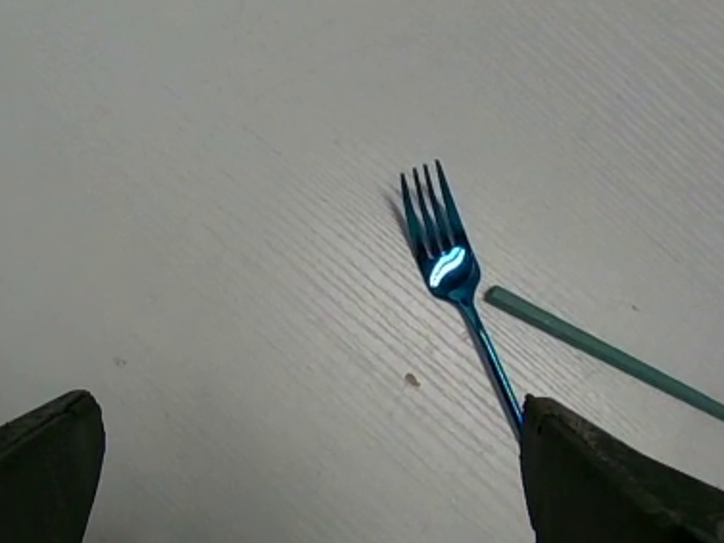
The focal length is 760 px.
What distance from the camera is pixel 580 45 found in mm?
347

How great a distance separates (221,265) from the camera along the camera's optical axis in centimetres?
31.5

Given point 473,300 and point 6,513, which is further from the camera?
point 473,300

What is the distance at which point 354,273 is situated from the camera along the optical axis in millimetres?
320

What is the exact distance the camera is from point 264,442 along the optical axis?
0.304m

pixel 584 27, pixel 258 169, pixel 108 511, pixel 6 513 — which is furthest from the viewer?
pixel 584 27

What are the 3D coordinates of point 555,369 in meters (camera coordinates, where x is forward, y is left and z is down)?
(0.320, -0.082, 0.042)

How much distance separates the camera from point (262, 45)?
1.094 ft

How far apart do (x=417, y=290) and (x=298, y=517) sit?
10.6 cm

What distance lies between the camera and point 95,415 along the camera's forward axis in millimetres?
145

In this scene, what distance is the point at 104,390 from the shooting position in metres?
0.302

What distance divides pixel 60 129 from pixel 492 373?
0.688 feet

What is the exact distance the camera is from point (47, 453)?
118mm

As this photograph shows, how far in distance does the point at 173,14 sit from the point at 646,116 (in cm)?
21.3

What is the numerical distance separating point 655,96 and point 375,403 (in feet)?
0.609

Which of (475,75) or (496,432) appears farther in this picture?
(475,75)

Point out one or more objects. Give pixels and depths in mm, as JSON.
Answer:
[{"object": "blue fork", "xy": [444, 252], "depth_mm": 322}, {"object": "teal chopstick", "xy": [682, 390], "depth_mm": 322}]

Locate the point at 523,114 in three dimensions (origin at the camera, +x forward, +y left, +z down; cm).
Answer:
(33.9, -7.1, -6.8)
